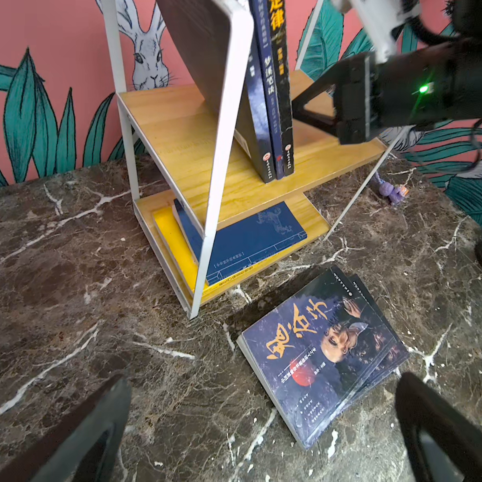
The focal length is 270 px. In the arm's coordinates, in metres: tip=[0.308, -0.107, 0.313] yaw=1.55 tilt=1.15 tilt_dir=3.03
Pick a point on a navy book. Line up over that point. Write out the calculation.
Navy book: at (315, 348)
Where the gripper would land: (210, 439)
Error right in the picture ≈ 0.136 m
Error up in the picture ≈ 0.101 m
Picture right, in the arm's axes = (cos(yaw), sin(yaw)) = (cos(1.55), sin(1.55)) = (0.021, 1.000)
Picture up, in the arm's axes = (-sin(yaw), cos(yaw)) = (-1.000, 0.021)
Move = error right × picture right + error up × picture up = 0.136 × (0.021, 1.000) + 0.101 × (-1.000, 0.021) = (-0.098, 0.138) m
New position = tip + move = (0.308, -0.107) + (-0.098, 0.138) = (0.210, 0.031) m
Distance to move = √((-0.098)² + 0.138²) = 0.169 m
Already lined up (within 0.02 m)? 0.169 ≥ 0.02, so no
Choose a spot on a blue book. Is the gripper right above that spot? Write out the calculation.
Blue book: at (269, 231)
Where the gripper would land: (210, 439)
Error right in the picture ≈ 0.062 m
Error up in the picture ≈ 0.257 m
Picture right, in the arm's axes = (cos(yaw), sin(yaw)) = (cos(1.55), sin(1.55)) = (0.021, 1.000)
Picture up, in the arm's axes = (-sin(yaw), cos(yaw)) = (-1.000, 0.021)
Move = error right × picture right + error up × picture up = 0.062 × (0.021, 1.000) + 0.257 × (-1.000, 0.021) = (-0.256, 0.067) m
New position = tip + move = (0.308, -0.107) + (-0.256, 0.067) = (0.052, -0.040) m
Distance to move = √((-0.256)² + 0.067²) = 0.265 m
Lined up (within 0.02 m)? 0.265 ≥ 0.02, so no
